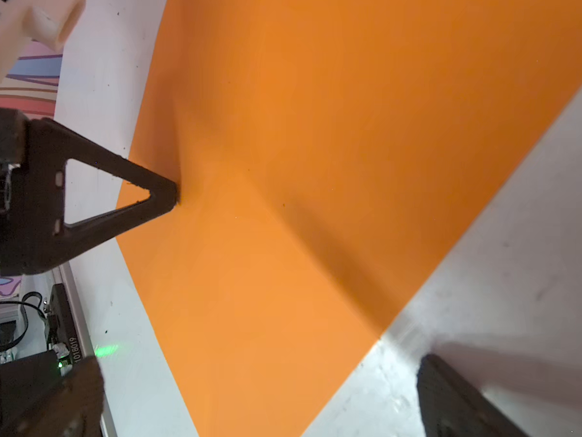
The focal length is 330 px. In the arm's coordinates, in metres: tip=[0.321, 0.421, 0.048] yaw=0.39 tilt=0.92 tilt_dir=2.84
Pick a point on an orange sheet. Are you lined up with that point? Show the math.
Orange sheet: at (383, 39)
Going straight down, the gripper lands at: (339, 339)
Error right in the image ~ 0.022 m
Error up in the image ~ 0.098 m
Image right, in the arm's axes = (cos(yaw), sin(yaw)) = (cos(0.39), sin(0.39)) = (0.925, 0.380)
Image up, in the arm's axes = (-sin(yaw), cos(yaw)) = (-0.380, 0.925)
Move = error right * image right + error up * image up = 0.022 * (0.925, 0.380) + 0.098 * (-0.380, 0.925) = (-0.017, 0.099) m
Goal = tip + move = (0.321, 0.421) + (-0.017, 0.099) = (0.304, 0.520) m
Distance to move = sqrt((-0.017)**2 + 0.099**2) = 0.100 m
Lined up (within 0.02 m)? 0.100 >= 0.02, so no
